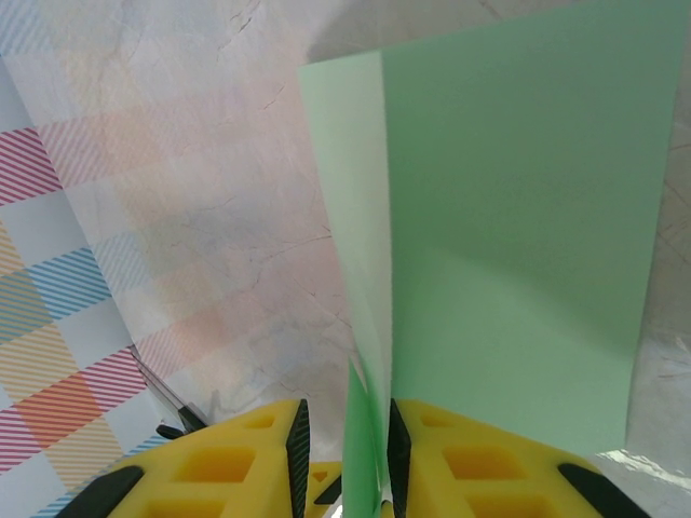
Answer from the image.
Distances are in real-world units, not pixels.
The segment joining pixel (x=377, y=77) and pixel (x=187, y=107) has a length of 12.6 cm.
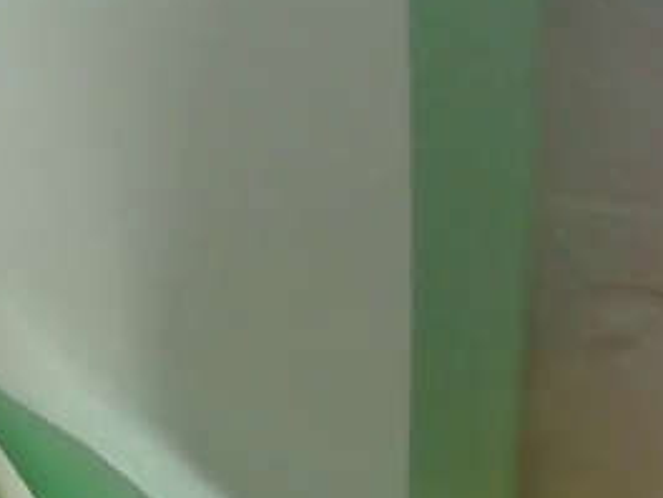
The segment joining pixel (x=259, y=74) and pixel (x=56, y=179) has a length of 3.7 cm.
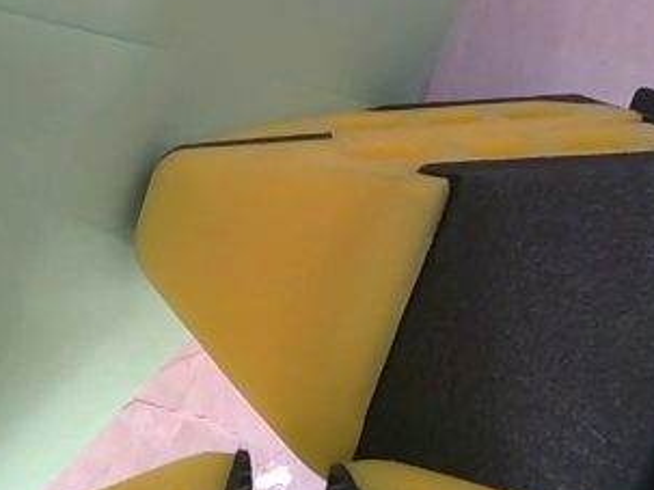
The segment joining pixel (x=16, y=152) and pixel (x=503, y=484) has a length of 6.3 cm.
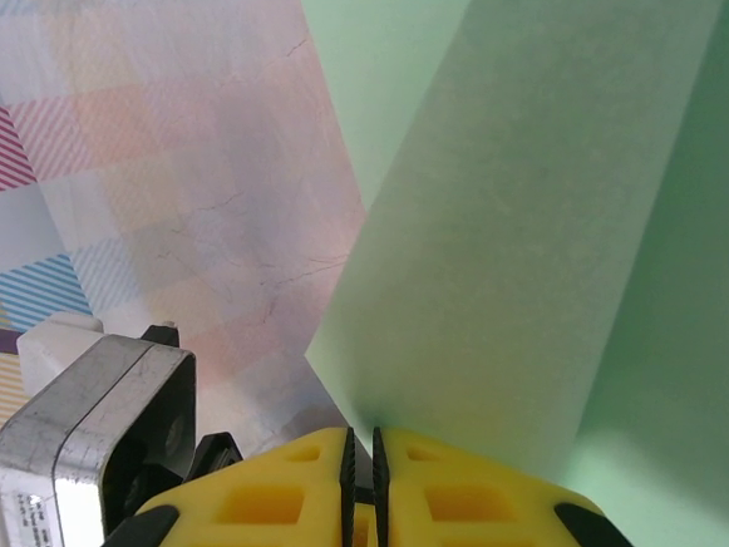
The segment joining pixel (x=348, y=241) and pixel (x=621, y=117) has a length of 7.5 cm.
